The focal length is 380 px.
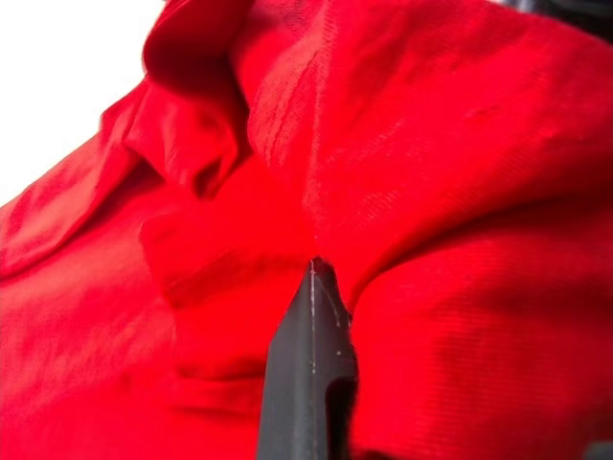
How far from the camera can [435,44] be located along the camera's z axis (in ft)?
0.209

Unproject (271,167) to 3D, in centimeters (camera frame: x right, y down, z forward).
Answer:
(-0.9, -1.6, 9.5)

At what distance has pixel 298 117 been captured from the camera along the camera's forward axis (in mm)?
87

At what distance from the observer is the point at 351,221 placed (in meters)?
0.064

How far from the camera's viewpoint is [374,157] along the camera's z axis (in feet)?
0.210

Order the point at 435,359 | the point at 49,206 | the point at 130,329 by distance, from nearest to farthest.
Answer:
the point at 435,359 < the point at 130,329 < the point at 49,206

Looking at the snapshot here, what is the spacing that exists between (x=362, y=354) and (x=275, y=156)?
0.171ft

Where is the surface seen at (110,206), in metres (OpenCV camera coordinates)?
(-0.090, -0.011, 0.173)

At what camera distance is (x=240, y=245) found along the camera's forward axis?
4.18 inches

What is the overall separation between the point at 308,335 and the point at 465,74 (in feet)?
0.167

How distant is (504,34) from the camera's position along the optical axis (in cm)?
6.2

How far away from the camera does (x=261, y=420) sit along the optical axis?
0.065 m

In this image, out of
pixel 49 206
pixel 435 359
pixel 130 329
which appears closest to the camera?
pixel 435 359

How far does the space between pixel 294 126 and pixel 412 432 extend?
6.6 centimetres

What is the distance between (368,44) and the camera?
0.213 feet

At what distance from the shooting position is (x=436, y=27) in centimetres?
6.4

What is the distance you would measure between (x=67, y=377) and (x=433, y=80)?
0.503 ft

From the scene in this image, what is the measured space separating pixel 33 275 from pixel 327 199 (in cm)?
17.2

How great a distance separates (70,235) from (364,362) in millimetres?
166

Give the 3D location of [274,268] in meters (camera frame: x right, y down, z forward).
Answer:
(-0.009, 0.010, 0.101)

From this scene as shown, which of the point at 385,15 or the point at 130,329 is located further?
the point at 130,329

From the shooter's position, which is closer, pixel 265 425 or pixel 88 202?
pixel 265 425

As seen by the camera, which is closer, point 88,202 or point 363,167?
point 363,167
